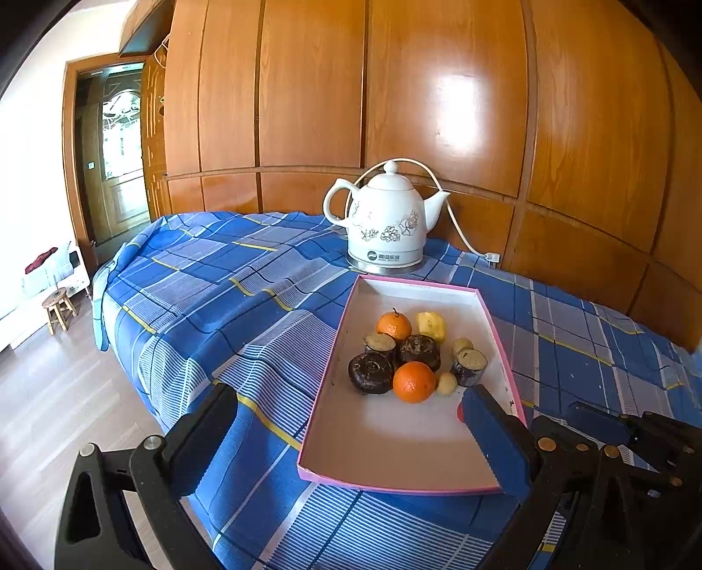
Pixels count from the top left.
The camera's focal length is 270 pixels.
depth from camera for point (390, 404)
246 millimetres
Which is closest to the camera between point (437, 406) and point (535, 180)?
point (437, 406)
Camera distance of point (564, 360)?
299 millimetres
